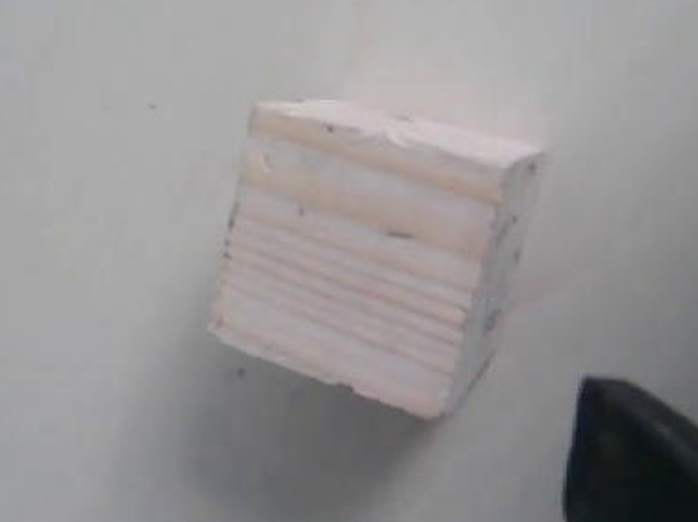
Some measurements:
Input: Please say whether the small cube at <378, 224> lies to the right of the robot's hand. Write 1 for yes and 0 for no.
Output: 1
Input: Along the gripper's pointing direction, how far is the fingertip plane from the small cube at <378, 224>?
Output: ~5.0 cm.
